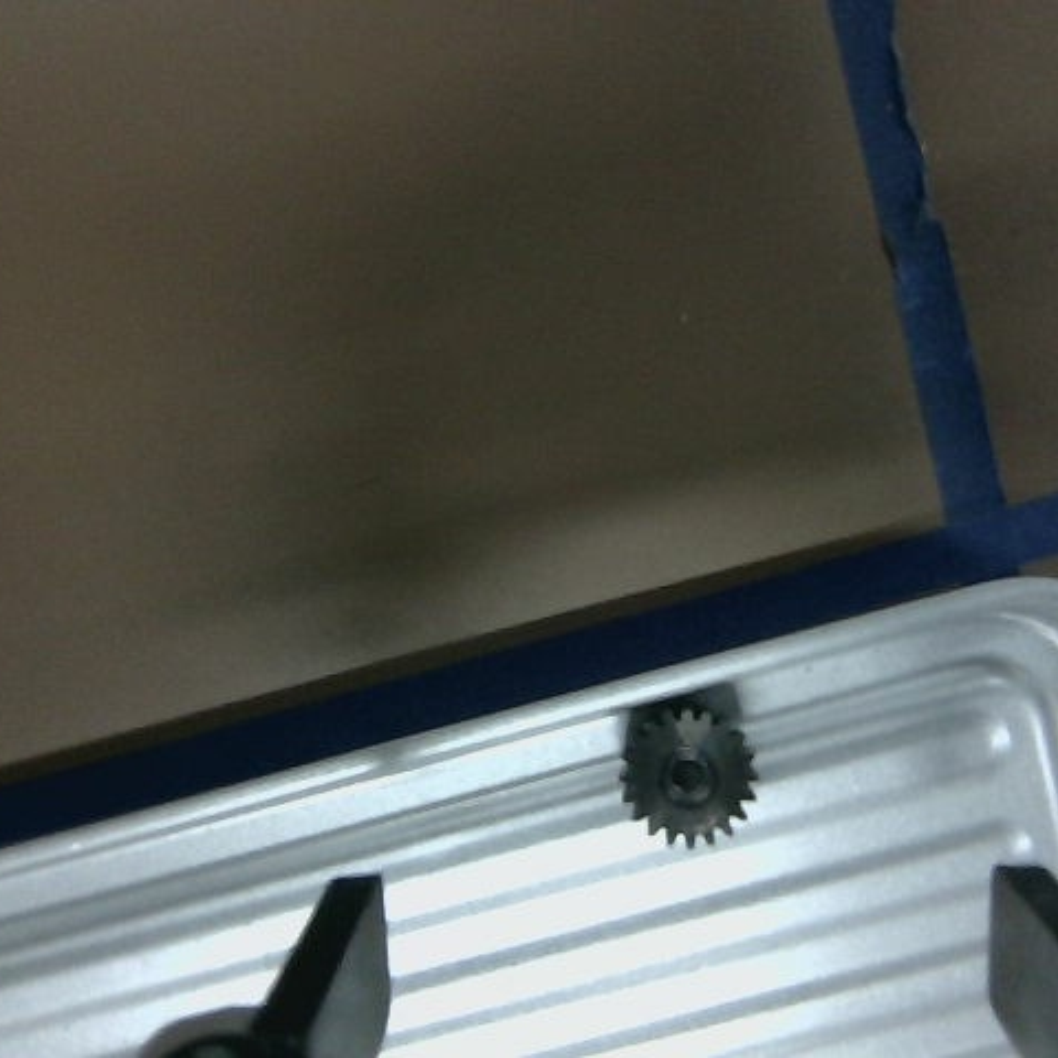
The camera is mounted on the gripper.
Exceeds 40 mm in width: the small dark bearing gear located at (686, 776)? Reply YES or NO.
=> NO.
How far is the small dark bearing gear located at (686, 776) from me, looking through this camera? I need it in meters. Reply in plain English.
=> The distance from the camera to the small dark bearing gear located at (686, 776) is 0.161 m.
